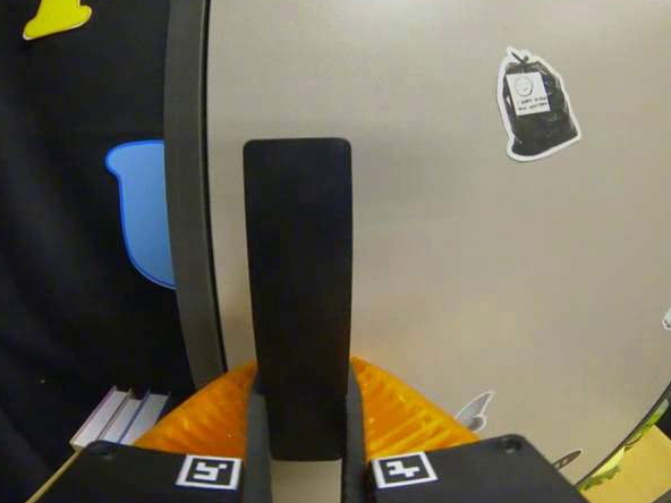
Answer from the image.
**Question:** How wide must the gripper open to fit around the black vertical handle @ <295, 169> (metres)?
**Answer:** Approx. 0.028 metres

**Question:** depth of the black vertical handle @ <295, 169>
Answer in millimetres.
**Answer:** Approx. 97 millimetres

